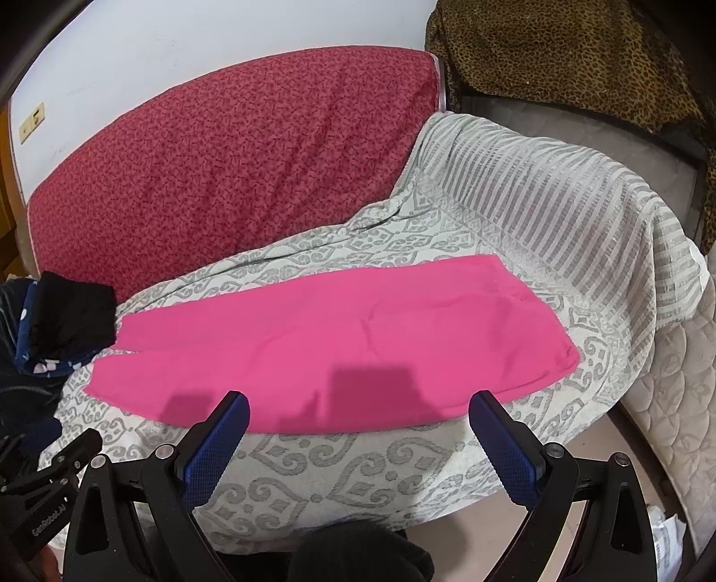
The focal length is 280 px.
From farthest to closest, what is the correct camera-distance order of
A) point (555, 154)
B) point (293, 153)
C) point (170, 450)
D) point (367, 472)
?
point (293, 153) → point (555, 154) → point (367, 472) → point (170, 450)

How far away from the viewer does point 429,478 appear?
0.219 m

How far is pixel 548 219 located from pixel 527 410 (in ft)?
1.093

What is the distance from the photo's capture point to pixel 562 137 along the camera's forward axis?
44.5cm

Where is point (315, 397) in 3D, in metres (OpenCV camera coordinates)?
(-0.050, 0.095, 0.290)

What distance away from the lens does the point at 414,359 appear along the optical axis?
12.58 inches

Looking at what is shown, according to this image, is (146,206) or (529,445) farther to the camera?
(146,206)

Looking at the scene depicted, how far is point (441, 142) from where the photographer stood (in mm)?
529

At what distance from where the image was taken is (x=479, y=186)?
0.486 m

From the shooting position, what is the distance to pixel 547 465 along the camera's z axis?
6.1 centimetres

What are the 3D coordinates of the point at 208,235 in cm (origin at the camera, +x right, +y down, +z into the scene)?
(-35.1, -17.5, 55.1)

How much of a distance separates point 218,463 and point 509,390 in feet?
0.957

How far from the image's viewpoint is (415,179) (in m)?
0.611

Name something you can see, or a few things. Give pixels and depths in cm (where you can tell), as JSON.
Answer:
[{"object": "striped cloth", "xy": [559, 215], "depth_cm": 35.8}, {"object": "grey-patterned white cloth", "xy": [340, 465], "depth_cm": 22.9}, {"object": "quilted mattress", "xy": [675, 403]}]

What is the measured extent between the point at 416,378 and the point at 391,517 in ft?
0.510

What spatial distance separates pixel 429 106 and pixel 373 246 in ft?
1.438

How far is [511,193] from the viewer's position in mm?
429

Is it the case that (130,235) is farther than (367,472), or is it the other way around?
(130,235)
